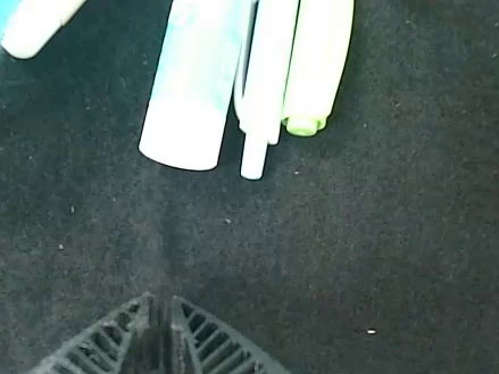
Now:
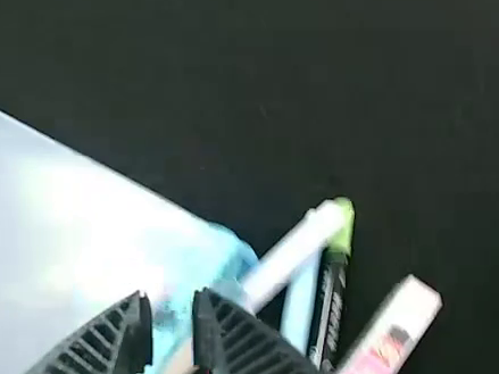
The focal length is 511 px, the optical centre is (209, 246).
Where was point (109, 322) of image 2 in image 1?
on the gripper
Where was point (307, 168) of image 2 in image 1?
out of view
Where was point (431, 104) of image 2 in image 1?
out of view
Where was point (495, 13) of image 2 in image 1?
out of view
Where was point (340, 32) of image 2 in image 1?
out of view
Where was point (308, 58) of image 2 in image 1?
out of view
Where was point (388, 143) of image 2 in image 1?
out of view
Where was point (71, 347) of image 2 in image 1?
on the gripper
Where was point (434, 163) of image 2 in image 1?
out of view
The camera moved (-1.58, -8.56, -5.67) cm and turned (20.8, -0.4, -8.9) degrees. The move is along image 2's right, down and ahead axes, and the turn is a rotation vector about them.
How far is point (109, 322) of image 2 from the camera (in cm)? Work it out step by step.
Same point in image 1: it moves with the camera, so can't triangulate
Estimated depth ≈ 12.3 cm
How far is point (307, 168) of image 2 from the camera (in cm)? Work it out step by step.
Same point in image 1: out of view, so can't triangulate
Estimated depth ≈ 27.1 cm
